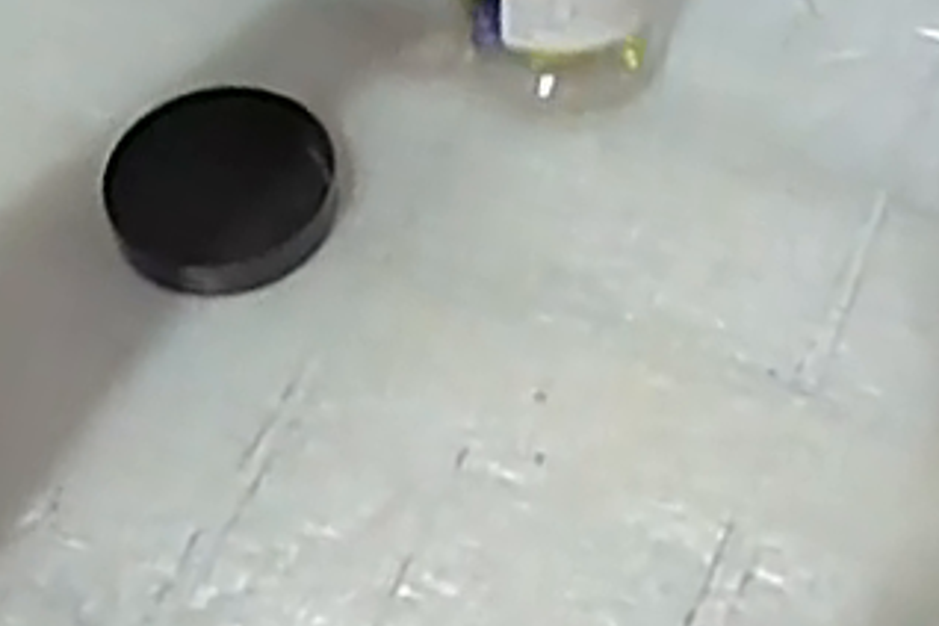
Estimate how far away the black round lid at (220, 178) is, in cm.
45.8
